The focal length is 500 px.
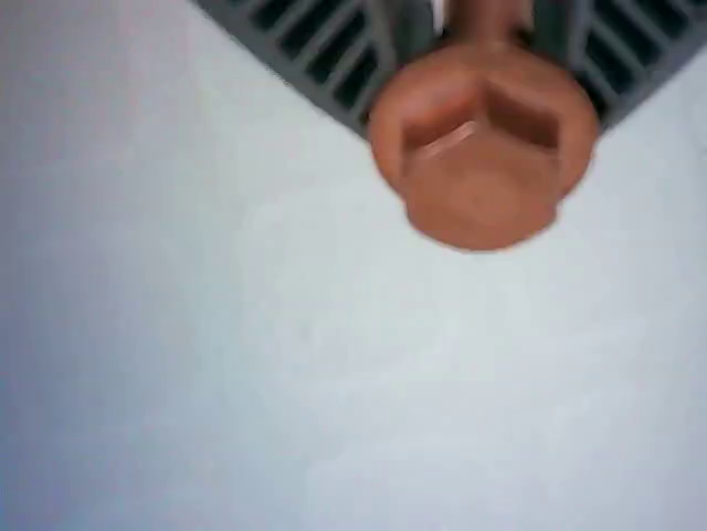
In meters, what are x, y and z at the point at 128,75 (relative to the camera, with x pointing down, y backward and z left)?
(-0.104, -0.286, 0.120)

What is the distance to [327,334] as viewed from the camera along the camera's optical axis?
289 millimetres

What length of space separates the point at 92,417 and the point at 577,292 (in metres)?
0.288

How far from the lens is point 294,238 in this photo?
28.7 centimetres

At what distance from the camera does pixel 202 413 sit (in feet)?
0.962

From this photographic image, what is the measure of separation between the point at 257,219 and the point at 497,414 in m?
0.176

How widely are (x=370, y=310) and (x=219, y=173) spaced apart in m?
0.117

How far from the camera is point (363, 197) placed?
0.934 ft

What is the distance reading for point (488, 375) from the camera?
286mm

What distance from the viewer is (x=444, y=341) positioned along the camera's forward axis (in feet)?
0.939

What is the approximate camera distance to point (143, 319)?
29.2cm

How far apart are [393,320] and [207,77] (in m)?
0.173

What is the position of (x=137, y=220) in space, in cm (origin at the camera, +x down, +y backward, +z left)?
(-2.2, -29.0, 11.7)

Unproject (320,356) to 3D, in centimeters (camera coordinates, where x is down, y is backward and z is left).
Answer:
(5.6, -28.9, 1.2)

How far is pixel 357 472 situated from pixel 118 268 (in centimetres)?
18.1

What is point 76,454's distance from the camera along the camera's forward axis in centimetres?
29.7

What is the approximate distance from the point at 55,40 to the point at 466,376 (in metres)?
0.302

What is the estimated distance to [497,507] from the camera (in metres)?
0.289
